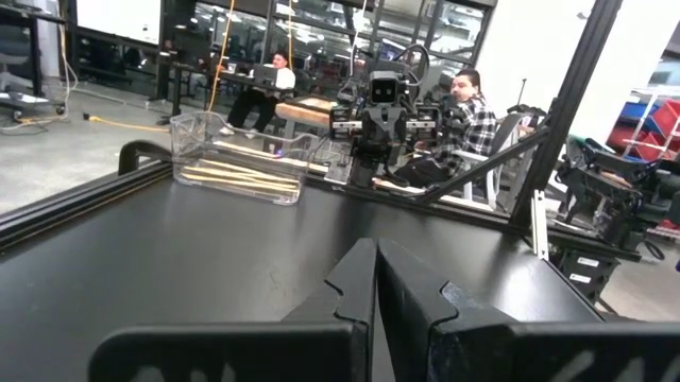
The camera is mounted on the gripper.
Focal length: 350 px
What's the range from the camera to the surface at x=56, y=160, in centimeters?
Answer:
267.8
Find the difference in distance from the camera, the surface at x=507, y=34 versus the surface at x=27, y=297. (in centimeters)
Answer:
397.1
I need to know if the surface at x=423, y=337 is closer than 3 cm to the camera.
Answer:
nope
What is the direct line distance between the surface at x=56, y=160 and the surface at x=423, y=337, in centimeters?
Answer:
347.5
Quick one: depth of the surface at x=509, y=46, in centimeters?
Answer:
427.7
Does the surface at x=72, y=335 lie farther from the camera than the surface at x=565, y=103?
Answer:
nope
